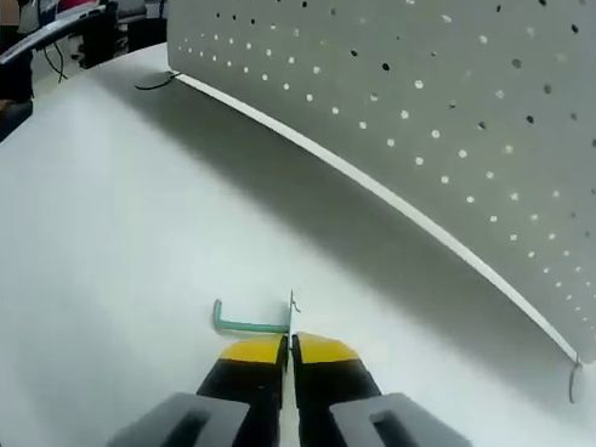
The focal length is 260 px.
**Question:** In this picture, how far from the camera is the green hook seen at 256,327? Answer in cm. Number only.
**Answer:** 13.0

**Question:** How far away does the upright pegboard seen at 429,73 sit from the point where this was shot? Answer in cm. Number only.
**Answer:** 13.0

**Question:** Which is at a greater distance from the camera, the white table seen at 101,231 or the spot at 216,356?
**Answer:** white table seen at 101,231

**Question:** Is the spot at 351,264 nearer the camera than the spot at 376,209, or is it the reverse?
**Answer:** spot at 351,264

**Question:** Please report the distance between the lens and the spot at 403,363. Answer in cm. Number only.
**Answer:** 13.2

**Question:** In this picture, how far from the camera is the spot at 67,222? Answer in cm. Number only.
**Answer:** 13.5

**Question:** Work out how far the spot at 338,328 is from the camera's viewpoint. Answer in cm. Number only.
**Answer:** 14.0

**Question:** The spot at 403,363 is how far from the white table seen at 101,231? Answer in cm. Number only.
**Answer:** 21.7

